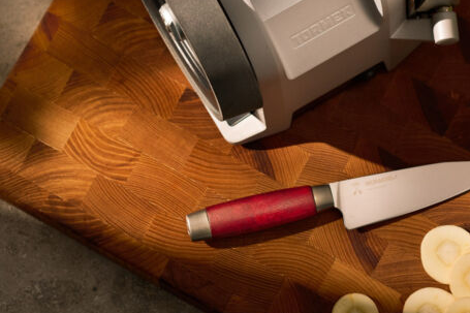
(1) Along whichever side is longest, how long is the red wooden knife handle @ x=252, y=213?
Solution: The longest side of the red wooden knife handle @ x=252, y=213 is approximately 11 centimeters.
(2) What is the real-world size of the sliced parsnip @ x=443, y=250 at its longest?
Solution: Judging from the image, the sliced parsnip @ x=443, y=250 is about 5 centimeters long.
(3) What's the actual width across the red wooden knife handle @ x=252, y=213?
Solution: Edge to edge, the red wooden knife handle @ x=252, y=213 spans 3 centimeters.
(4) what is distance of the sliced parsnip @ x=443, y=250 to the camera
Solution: Measured from the camera, the sliced parsnip @ x=443, y=250 is 99 centimeters away.
